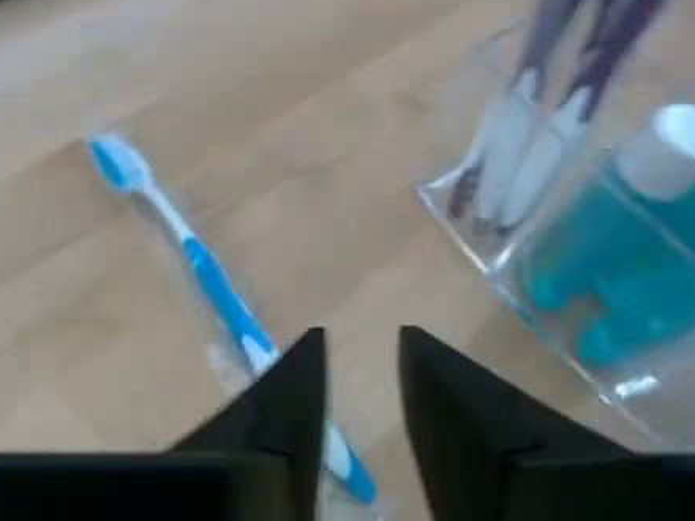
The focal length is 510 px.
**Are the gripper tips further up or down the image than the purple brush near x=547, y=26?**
Down

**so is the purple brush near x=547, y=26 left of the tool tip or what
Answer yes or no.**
No

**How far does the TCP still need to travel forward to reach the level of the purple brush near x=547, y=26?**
11.0 cm

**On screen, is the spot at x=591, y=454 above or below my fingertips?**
Below

